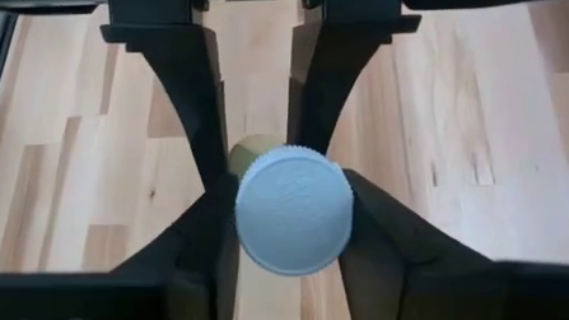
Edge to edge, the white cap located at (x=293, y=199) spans 2.4 cm.
